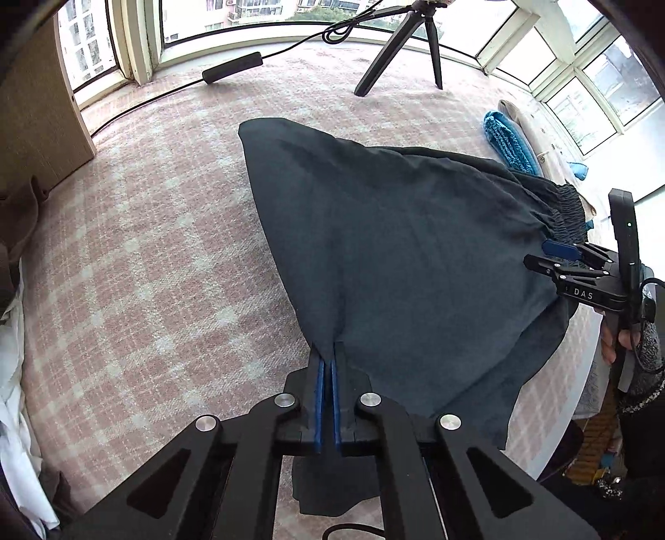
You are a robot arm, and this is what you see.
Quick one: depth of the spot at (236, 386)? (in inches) The distance from the camera to the spot at (236, 386) is 5.6 in.
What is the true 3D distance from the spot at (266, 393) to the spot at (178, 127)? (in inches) A straight line from the spot at (266, 393) to the spot at (178, 127) would be 9.3 in long.
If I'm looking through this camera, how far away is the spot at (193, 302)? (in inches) By my estimate, the spot at (193, 302) is 5.8 in from the camera.
